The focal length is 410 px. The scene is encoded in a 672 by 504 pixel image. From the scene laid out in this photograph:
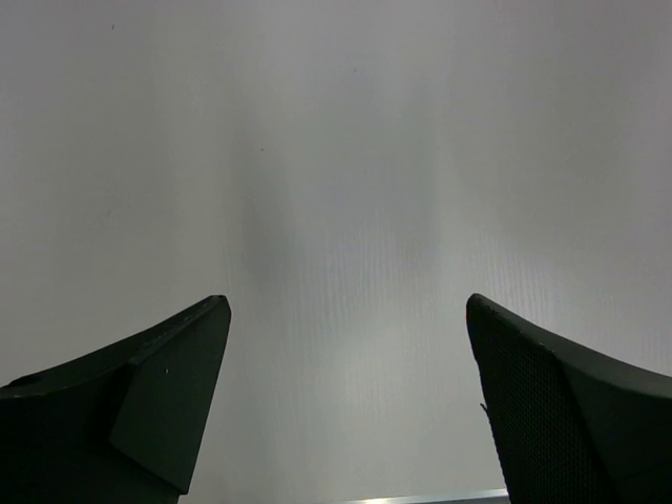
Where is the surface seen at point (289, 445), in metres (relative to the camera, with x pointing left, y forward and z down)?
(0.043, 0.338, 0.160)

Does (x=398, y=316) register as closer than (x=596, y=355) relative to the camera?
No

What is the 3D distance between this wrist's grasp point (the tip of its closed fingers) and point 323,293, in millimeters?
183

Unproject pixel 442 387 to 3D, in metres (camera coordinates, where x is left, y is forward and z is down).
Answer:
(-0.083, 0.334, 0.110)

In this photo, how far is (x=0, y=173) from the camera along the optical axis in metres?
0.331

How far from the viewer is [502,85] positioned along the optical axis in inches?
12.67

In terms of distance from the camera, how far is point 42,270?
0.334 metres

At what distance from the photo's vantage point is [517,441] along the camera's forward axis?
0.104 meters

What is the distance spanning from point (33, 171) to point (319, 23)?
26.1 centimetres

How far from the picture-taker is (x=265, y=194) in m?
0.329

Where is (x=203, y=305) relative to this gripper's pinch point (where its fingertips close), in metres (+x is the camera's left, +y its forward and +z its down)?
(0.045, -0.018, -0.002)

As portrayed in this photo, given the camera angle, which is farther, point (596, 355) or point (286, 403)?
point (286, 403)

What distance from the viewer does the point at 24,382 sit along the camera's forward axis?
0.073 meters

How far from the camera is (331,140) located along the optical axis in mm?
326

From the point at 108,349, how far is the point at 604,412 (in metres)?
0.103

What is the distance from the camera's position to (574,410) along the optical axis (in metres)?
0.077

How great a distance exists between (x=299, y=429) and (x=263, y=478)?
0.172 ft

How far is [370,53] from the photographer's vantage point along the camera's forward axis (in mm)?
322

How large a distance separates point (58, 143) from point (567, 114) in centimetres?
41.0

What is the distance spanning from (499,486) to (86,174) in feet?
1.396

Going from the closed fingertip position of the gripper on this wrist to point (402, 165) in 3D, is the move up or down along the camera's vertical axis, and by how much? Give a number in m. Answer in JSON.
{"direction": "up", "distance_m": 0.088}

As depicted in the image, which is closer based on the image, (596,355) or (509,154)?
(596,355)

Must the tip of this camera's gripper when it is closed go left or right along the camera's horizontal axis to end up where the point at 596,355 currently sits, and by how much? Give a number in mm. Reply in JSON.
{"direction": "right", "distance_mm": 55}

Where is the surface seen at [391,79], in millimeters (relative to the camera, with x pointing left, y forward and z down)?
(-39, 323, -137)

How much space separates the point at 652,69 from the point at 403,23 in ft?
0.653
